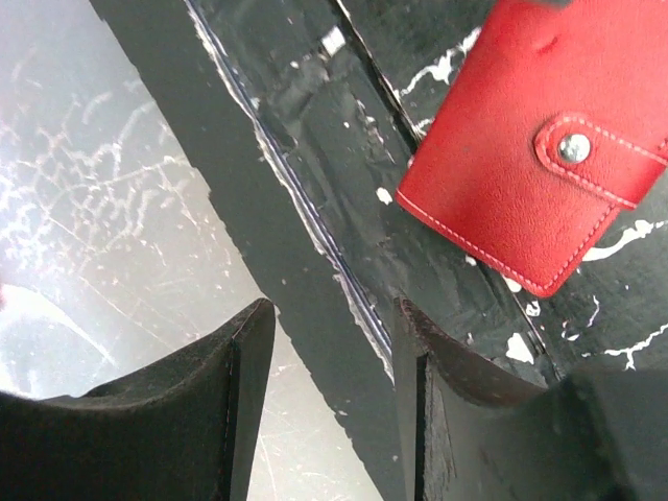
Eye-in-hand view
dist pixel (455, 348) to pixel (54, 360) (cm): 41
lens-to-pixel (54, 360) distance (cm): 40
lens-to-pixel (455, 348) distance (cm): 10
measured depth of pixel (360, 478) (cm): 26
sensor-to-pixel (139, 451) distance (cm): 5
